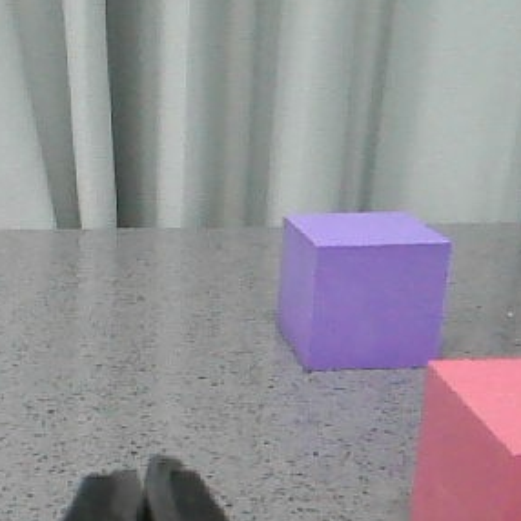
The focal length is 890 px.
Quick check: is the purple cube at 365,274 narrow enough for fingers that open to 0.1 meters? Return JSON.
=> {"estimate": true}
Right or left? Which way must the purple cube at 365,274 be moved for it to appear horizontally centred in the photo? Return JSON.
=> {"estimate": "left"}
